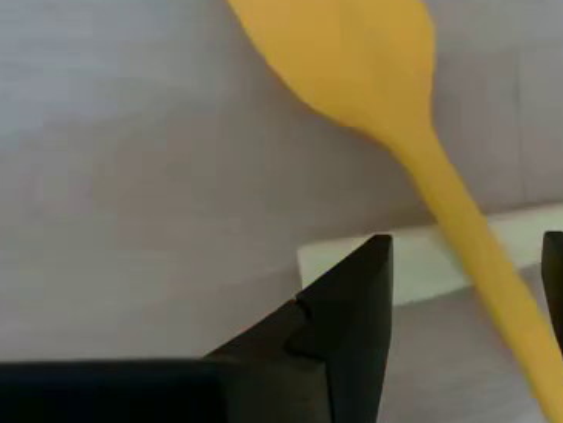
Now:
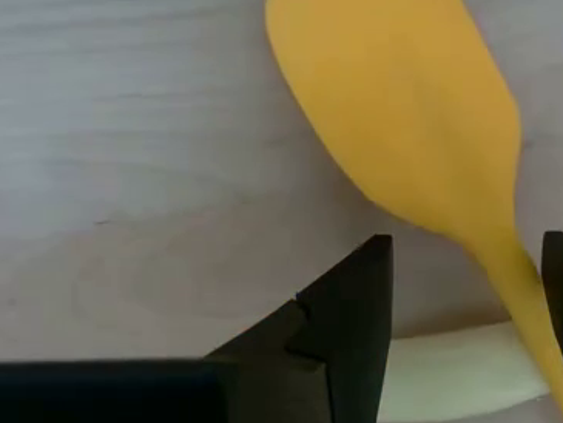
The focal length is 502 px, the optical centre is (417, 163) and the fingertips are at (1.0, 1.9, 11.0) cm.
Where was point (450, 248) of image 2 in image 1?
[378, 152]
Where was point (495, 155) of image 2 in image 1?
[413, 69]
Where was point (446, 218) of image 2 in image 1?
[373, 125]
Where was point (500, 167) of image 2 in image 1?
[418, 79]
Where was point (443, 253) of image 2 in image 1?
[369, 155]
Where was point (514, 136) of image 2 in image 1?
[430, 54]
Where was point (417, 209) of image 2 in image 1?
[348, 116]
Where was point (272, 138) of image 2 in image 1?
[207, 47]
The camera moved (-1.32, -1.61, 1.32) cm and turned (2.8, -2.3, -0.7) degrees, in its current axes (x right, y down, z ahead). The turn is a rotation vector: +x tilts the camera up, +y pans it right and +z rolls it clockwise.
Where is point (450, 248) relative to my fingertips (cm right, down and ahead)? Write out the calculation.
Same point in image 1: (378, 152)
Lens distortion: small
Without the rotation = (378, 152) rotated by (-2.8, 2.3, 0.7) degrees = (398, 176)
Disparity in y = 176 − 248 = -72 px
Pixels from centre = 176 − 163 = 13 px
Depth = (focal length × move down − pixels from centre × move ahead) ÷ disparity = (502 × (-1.61) − 13 × 1.32) ÷ (-72) = (-808.22 − 17.16) ÷ (-72) = -825.38 ÷ (-72) = 11.5 cm
Right of the camera = (x − centre x) × depth ÷ focal length = (450 − 417) × 11.5 ÷ 502 = 0.8 cm
Down from the camera = (y − centre y) × depth ÷ focal length = (248 − 163) × 11.5 ÷ 502 = 1.9 cm
Offset = (right, down, depth) − fingertips = (0.8, 1.9, 11.5) − (1.0, 1.9, 11.0) = (-0.2, 0.0, 0.5) cm
Between the fingers? yes
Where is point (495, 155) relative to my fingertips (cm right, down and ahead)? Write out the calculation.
Same point in image 1: (413, 69)
Lens distortion: small
Without the rotation = (413, 69) rotated by (-2.8, 2.3, 0.7) degrees = (434, 94)
Disparity in x = 434 − 495 = -61 px
Pixels from centre = 434 − 417 = 17 px
Depth = (focal length × move right − pixels from centre × move ahead) ÷ disparity = (502 × (-1.32) − 17 × 1.32) ÷ (-61) = (-662.64 − 22.44) ÷ (-61) = -685.08 ÷ (-61) = 11.2 cm
Right of the camera = (x − centre x) × depth ÷ focal length = (495 − 417) × 11.2 ÷ 502 = 1.7 cm
Down from the camera = (y − centre y) × depth ÷ focal length = (155 − 163) × 11.2 ÷ 502 = -0.2 cm
Offset = (right, down, depth) − fingertips = (1.7, -0.2, 11.2) − (1.0, 1.9, 11.0) = (0.7, -2.1, 0.2) cm
Between the fingers? no
